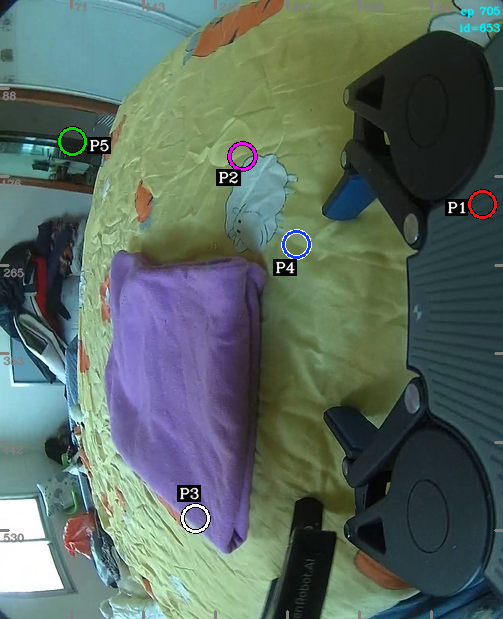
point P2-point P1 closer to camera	point P1
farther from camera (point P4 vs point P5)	point P5
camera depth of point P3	200 mm
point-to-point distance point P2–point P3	303 mm
